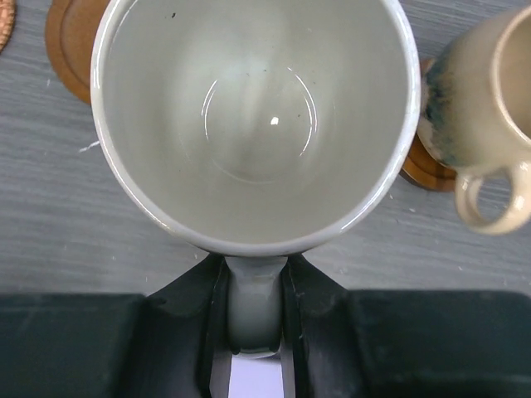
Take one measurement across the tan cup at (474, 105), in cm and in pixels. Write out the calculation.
True size ~ 12.5 cm
Endpoints: (474, 27), (474, 230)
Size in pixels = 230 - 27 = 203 px
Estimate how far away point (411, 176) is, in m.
0.255
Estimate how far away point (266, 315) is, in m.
0.099
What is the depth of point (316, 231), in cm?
8.4
